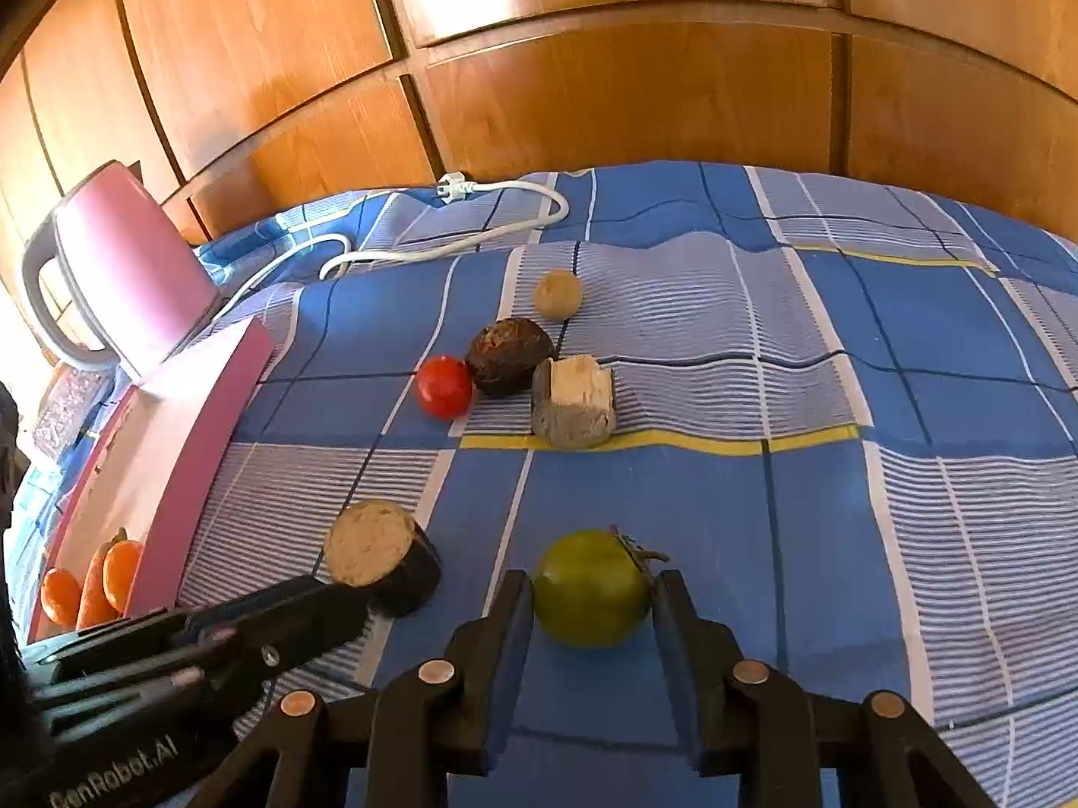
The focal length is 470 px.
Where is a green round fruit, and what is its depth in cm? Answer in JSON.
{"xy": [590, 588], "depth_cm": 11.4}
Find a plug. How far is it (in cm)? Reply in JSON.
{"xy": [453, 187], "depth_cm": 38.0}
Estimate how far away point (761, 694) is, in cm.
7.0
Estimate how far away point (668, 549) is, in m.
0.149
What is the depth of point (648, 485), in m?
0.166
